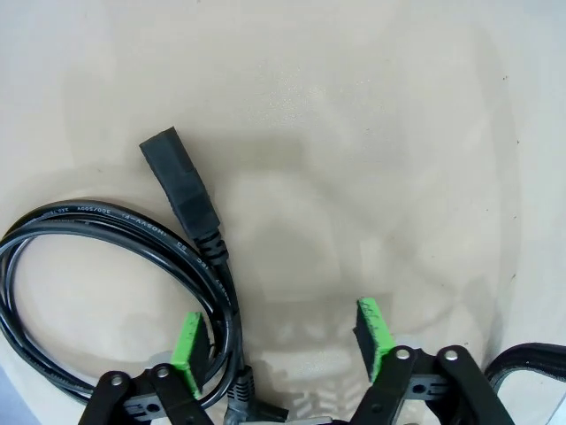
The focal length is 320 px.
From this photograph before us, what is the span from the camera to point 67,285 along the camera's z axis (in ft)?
0.478

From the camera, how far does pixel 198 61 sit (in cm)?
11.9

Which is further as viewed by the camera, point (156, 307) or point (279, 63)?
point (156, 307)

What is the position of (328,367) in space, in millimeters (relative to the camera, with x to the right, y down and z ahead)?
(24, 83, 179)

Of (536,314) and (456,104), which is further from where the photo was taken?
(536,314)

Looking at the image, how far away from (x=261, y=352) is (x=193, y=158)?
4.33 inches

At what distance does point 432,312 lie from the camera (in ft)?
0.574

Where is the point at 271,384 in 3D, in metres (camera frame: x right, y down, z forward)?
(-0.011, 0.095, 0.179)

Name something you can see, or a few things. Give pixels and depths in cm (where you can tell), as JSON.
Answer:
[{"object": "tan table", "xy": [371, 133], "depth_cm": 13.7}, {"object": "coiled black cable", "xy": [115, 257]}]

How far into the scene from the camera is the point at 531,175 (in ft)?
0.506

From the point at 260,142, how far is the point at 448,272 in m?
0.126

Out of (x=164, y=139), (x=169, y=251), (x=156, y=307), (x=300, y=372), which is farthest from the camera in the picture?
(x=300, y=372)

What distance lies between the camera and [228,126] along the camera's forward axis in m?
0.129

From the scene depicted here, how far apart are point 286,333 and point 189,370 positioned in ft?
0.242

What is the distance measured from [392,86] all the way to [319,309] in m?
0.117

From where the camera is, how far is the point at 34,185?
0.125m

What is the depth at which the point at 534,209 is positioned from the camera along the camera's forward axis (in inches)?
6.38

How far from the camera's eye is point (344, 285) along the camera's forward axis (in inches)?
6.34
